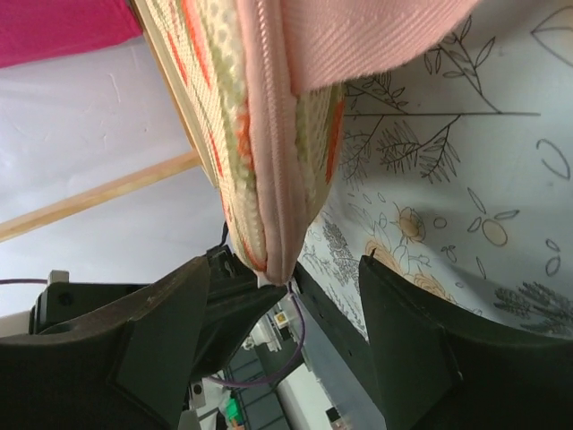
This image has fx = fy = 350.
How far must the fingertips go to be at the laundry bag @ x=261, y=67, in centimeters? 9.1cm
